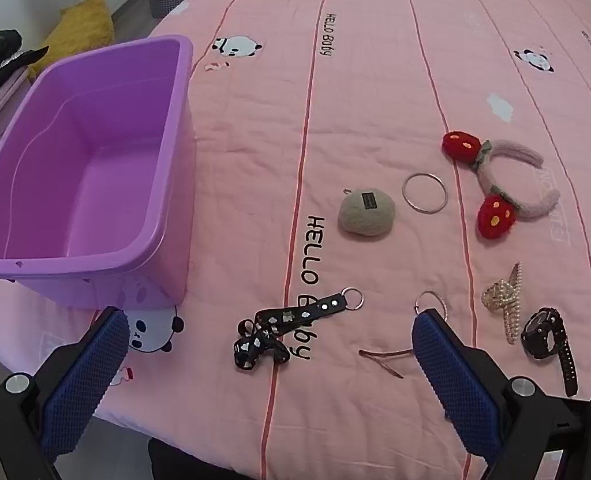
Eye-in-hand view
Question: In terms of depth, which comes first from the camera: the spot at pixel 531,374 or the spot at pixel 13,68?
Answer: The spot at pixel 531,374.

Question: The spot at pixel 30,236 is how far from the camera? A rough figure will do. Say it as you would aloud.
Answer: Thirty-seven centimetres.

Question: How much distance separates the camera from the spot at pixel 72,295? A rough figure will do. Say it as you would aloud.
Answer: Thirty-six centimetres.

